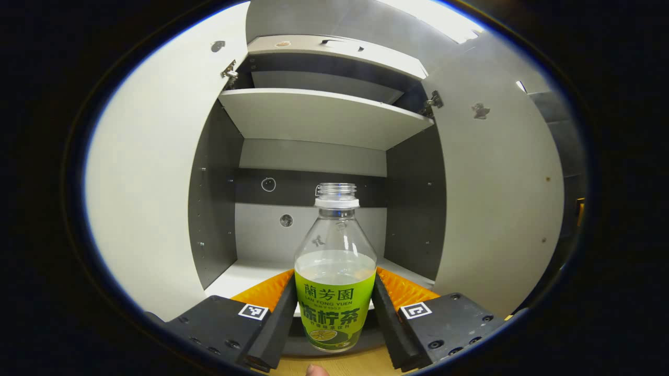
Input: What is the distance between the camera and the surface at x=214, y=206?
A. 508 millimeters
B. 304 millimeters
Output: B
Input: Determine whether the surface at x=365, y=176 or the surface at x=289, y=131 is closer to the camera.
A. the surface at x=289, y=131
B. the surface at x=365, y=176
Output: A
Input: in the picture how much farther away the surface at x=373, y=167 is than the surface at x=267, y=151
A. 175 millimeters
B. 91 millimeters
C. 334 millimeters
Output: B
Input: is the surface at x=260, y=307 closer than 120 millimeters to the camera
A. No
B. Yes
Output: B
Input: Using depth, how far is the surface at x=373, y=167 from the surface at x=365, y=176?
A. 108 millimeters
B. 12 millimeters
C. 52 millimeters
D. 25 millimeters
Output: C
